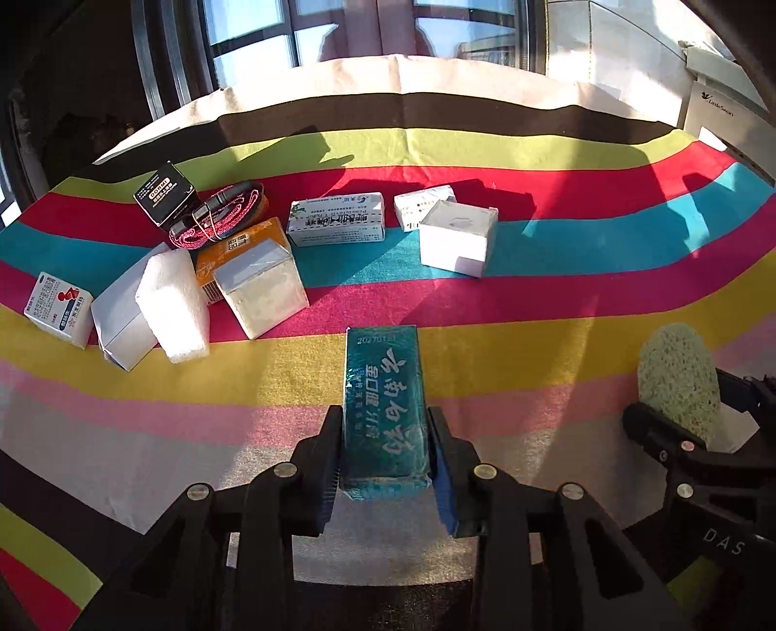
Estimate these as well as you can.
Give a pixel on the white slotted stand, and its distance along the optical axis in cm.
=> no white slotted stand visible
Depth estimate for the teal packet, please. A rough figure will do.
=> 10 cm
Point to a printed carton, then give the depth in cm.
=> (336, 224), 21 cm
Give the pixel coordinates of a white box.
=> (459, 238)
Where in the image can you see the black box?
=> (164, 193)
